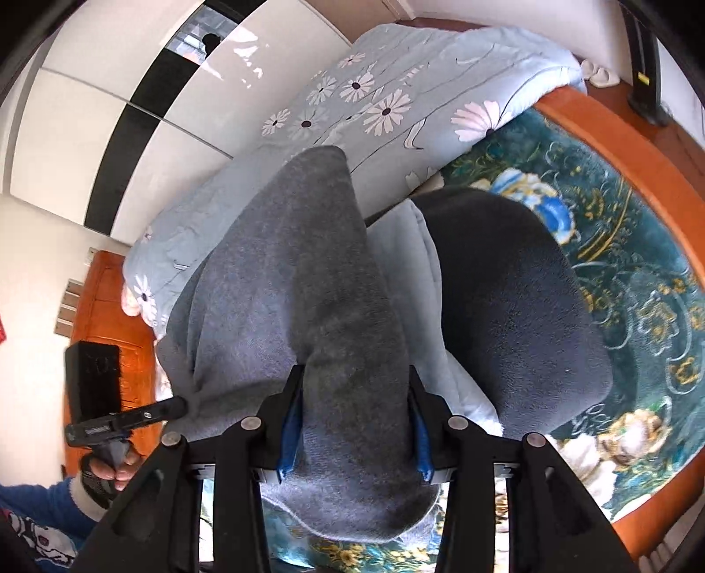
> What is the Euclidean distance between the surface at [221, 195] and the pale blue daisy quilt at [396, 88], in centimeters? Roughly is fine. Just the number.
87
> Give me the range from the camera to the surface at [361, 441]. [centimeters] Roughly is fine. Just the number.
9
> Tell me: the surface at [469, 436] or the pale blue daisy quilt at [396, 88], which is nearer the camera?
surface at [469, 436]
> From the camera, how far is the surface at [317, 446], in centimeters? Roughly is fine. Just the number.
9
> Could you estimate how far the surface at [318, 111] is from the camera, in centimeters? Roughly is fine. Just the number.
78
